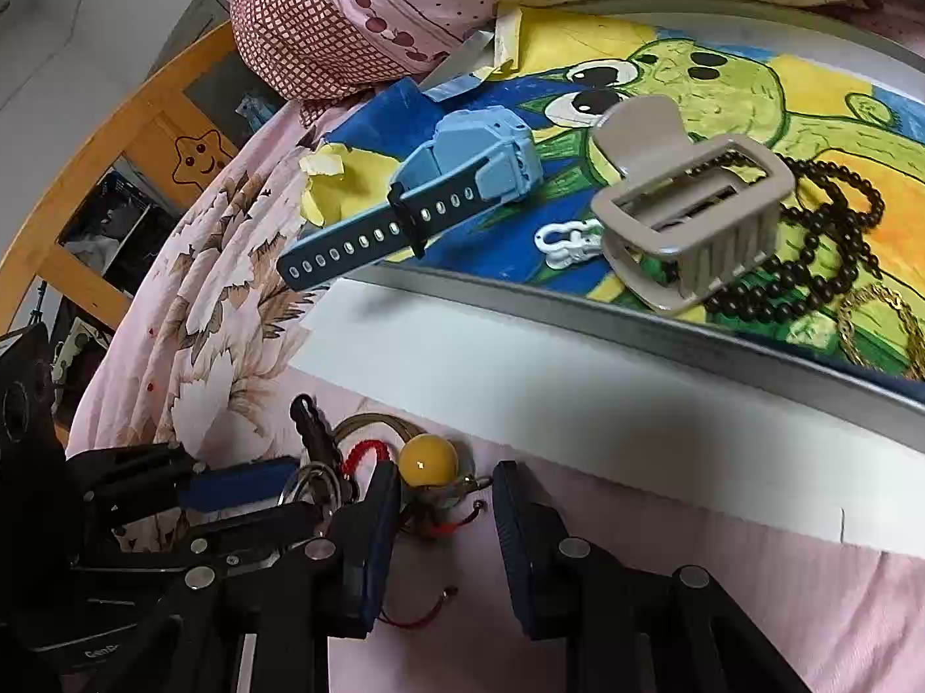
**Question:** How wide must the gripper open to fit around the yellow bead @ (428, 462)? (Unit: mm)
**Answer:** About 18 millimeters.

**Question:** what depth is the yellow bead @ (428, 462) at
(Unit: mm)
**Answer:** About 113 millimeters.

